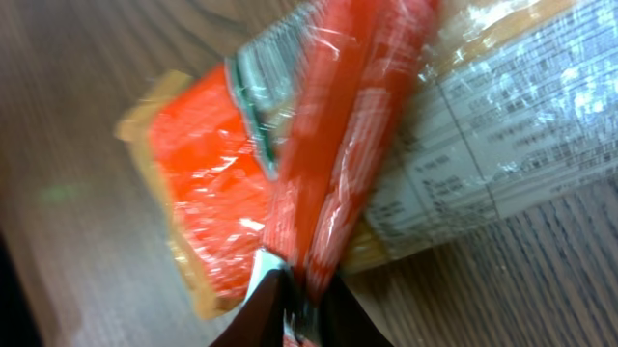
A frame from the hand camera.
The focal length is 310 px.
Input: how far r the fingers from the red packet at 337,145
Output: around 1.8 inches
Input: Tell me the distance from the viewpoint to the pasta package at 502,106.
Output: around 2.8 inches
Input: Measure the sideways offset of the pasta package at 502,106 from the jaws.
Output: right by 1.8 inches
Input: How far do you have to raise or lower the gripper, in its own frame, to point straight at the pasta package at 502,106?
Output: up by 2.2 inches
